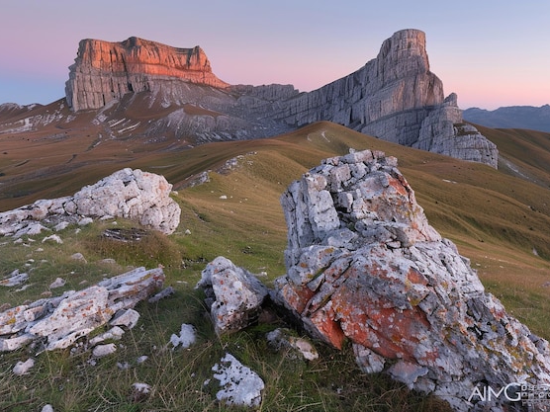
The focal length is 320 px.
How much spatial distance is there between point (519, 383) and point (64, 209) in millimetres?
25463

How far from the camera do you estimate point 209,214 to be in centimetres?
3307

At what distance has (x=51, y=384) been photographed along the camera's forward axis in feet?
22.4

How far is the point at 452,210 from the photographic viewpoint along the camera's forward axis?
56.7 m

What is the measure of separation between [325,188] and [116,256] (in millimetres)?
12563

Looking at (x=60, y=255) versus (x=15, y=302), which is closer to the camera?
(x=15, y=302)

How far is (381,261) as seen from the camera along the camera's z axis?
884 centimetres

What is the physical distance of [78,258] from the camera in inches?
634

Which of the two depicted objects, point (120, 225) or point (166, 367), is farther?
point (120, 225)

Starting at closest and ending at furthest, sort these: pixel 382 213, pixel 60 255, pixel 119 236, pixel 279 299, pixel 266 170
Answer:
1. pixel 279 299
2. pixel 382 213
3. pixel 60 255
4. pixel 119 236
5. pixel 266 170

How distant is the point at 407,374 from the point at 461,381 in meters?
1.20

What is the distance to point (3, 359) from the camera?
25.1 feet

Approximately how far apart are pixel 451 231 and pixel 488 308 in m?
46.5

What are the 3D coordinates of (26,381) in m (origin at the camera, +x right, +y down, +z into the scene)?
(-5.43, 3.84, 6.91)

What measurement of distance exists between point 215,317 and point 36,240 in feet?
51.4

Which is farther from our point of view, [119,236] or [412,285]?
[119,236]

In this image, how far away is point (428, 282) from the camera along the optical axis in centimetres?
867

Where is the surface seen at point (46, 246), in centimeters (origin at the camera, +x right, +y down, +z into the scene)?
(-1267, 225, 1763)

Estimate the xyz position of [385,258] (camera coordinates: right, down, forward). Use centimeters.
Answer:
(310, 148, 905)

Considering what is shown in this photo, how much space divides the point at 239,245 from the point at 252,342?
1894 centimetres

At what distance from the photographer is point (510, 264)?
112ft

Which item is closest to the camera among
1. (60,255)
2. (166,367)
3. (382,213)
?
(166,367)

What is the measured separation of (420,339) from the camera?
26.5 ft
